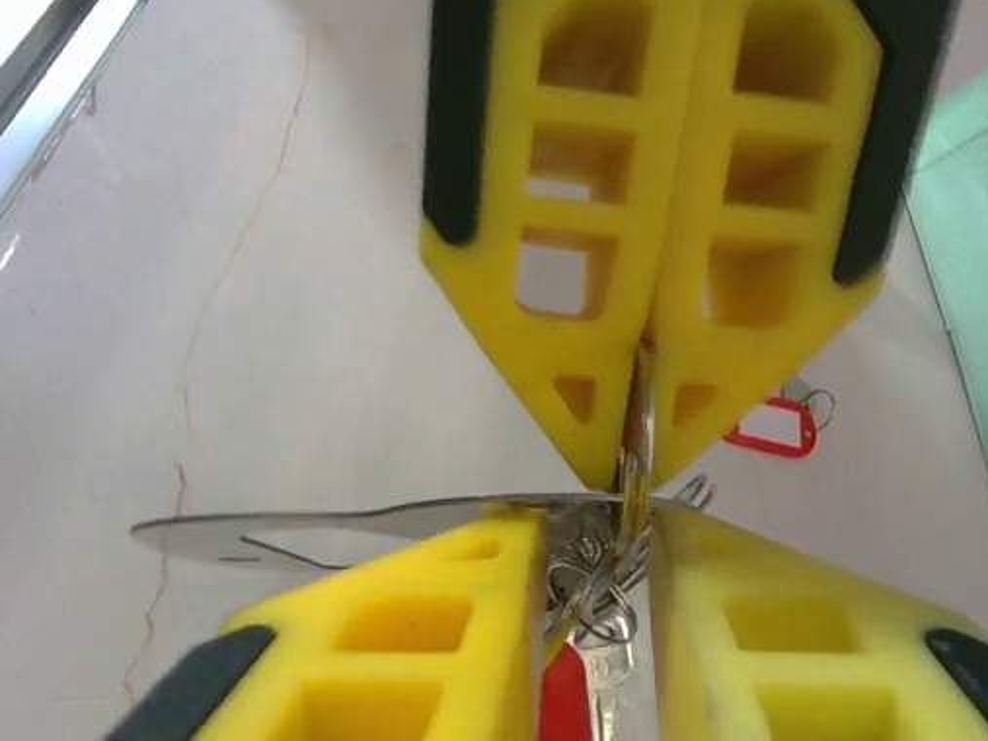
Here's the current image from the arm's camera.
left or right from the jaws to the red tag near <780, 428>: Right.
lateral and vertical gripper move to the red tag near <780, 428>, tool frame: Right 7.2 centimeters / down 11.6 centimeters.
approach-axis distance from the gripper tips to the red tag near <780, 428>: 17.1 centimeters.
